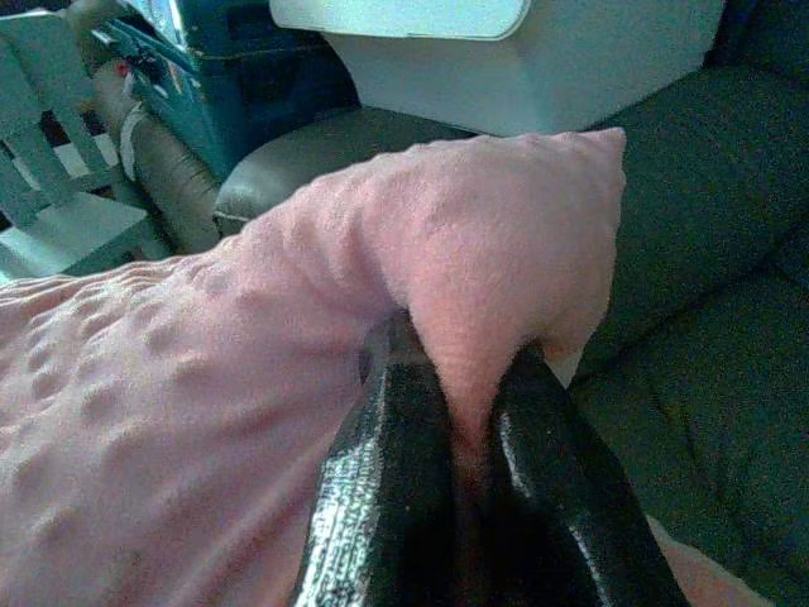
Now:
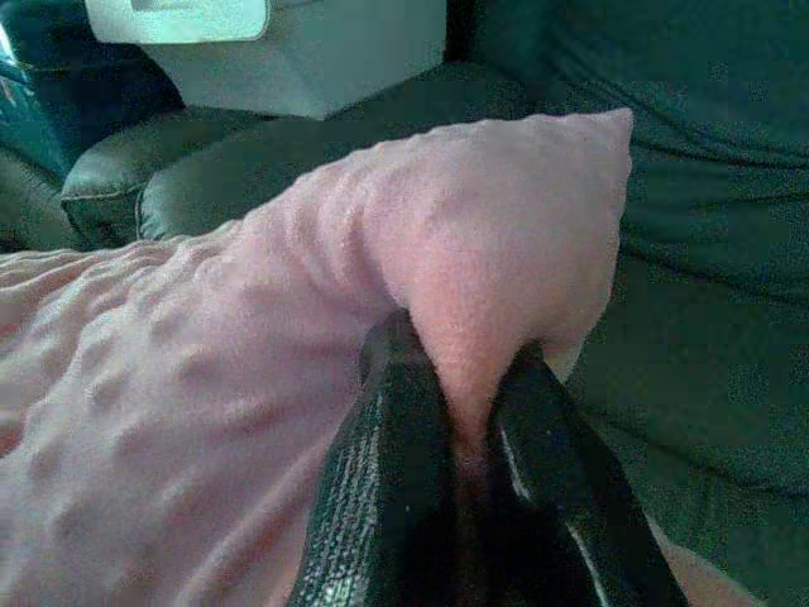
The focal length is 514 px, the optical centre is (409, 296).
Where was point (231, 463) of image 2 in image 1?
moved
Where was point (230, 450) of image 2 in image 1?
moved
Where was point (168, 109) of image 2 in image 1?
[342, 110]
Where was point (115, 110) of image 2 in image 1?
[281, 106]
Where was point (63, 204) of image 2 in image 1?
[215, 219]
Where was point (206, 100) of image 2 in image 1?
[385, 103]
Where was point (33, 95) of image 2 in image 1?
[199, 87]
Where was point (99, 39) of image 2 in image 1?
[277, 23]
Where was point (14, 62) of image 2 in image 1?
[184, 48]
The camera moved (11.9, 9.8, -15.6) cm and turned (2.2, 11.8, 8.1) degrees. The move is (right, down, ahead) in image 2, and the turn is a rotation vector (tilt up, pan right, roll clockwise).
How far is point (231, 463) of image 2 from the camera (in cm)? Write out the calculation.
Match in image 1: it moved, so can't triangulate
Depth ≈ 9.7 cm
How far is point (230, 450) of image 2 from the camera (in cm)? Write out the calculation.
Match in image 1: it moved, so can't triangulate
Depth ≈ 9.8 cm
